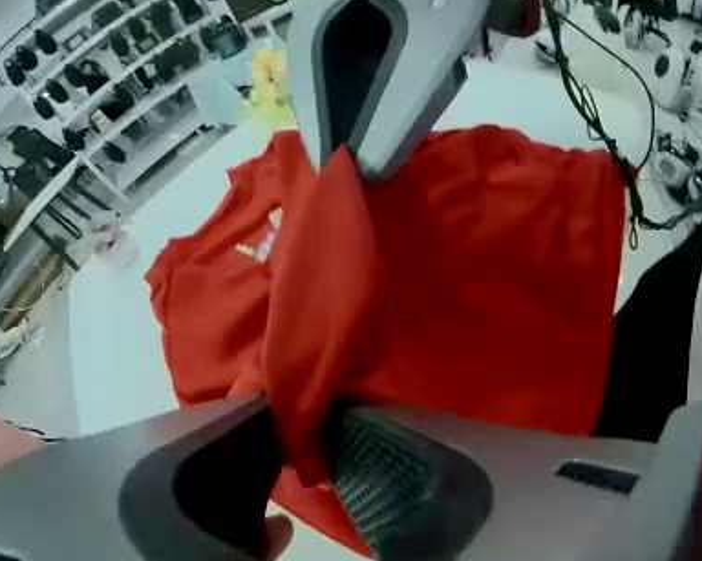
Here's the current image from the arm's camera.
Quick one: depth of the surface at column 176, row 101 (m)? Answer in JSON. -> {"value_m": 2.813}
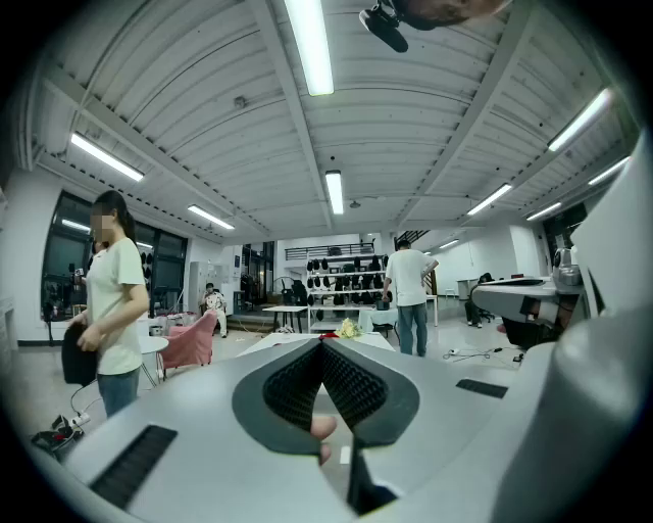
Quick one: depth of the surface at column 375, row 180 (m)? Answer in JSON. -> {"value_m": 2.427}
